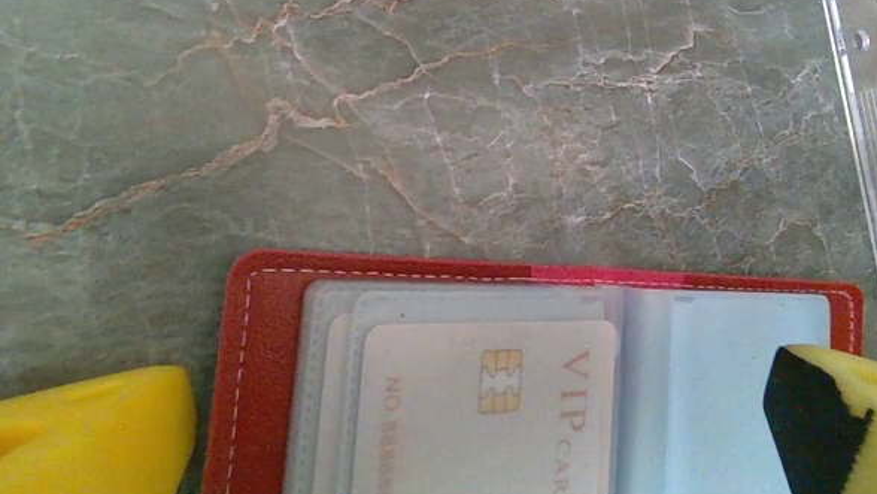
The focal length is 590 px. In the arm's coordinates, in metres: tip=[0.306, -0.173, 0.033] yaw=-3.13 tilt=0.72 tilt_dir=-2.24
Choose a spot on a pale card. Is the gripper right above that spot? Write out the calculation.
Pale card: at (485, 412)
Where the gripper would land: (448, 362)
Gap right in the picture ~ 0.007 m
Gap up in the picture ~ -0.010 m
Picture right, in the arm's axes = (cos(yaw), sin(yaw)) = (cos(-3.13), sin(-3.13)) = (-1.000, -0.012)
Picture up, in the arm's axes = (-sin(yaw), cos(yaw)) = (0.012, -1.000)
Move = gap right * picture right + gap up * picture up = 0.007 * (-1.000, -0.012) + (-0.010) * (0.012, -1.000) = (-0.007, 0.010) m
Goal = tip + move = (0.306, -0.173) + (-0.007, 0.010) = (0.299, -0.163) m
Length of the move = sqrt((-0.007)**2 + 0.010**2) = 0.012 m
Lined up (within 0.02 m)? 0.012 < 0.02, so yes
